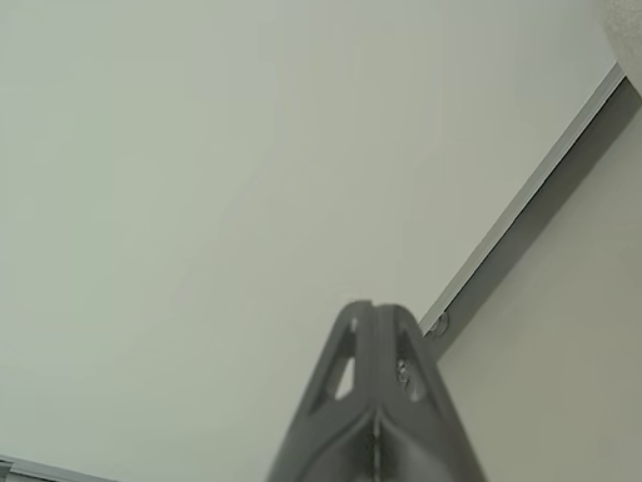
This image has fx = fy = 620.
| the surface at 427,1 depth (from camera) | 60.7 centimeters |
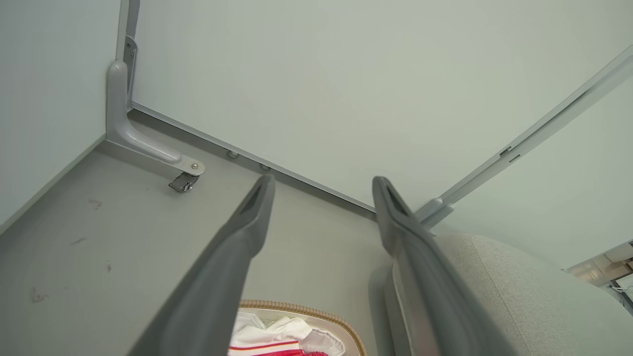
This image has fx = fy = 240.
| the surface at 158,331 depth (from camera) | 4.9 centimeters |
